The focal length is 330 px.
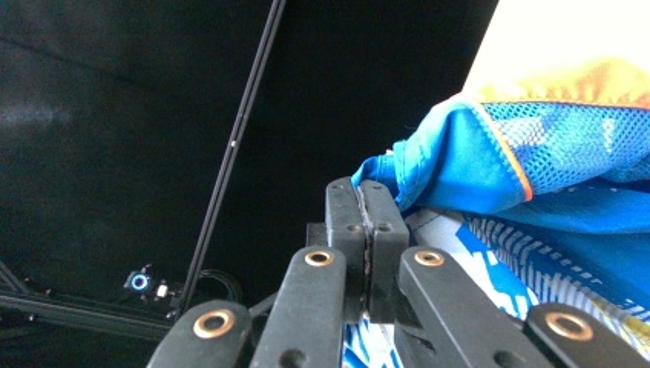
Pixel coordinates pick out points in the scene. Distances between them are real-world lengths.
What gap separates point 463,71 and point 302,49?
65.4 centimetres

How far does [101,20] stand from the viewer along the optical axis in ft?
3.577

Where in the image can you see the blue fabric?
(491, 161)

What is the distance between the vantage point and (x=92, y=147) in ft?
3.899

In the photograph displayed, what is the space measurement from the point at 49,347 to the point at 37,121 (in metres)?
0.882

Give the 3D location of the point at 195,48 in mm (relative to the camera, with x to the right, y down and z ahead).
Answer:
(-449, -472, 1156)

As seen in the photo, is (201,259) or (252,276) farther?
(252,276)

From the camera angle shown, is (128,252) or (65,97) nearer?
(65,97)

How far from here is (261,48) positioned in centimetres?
117.8

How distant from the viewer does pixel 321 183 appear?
1370 mm

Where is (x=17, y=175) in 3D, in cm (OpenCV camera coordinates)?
(-108.5, -2.9, 117.0)

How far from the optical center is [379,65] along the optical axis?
50.31 inches

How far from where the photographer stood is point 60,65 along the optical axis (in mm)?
1104

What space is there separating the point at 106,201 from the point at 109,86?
16.62 inches

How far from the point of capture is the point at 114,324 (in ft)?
4.288

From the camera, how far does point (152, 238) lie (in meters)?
1.308

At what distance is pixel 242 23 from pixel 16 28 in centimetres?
70.7
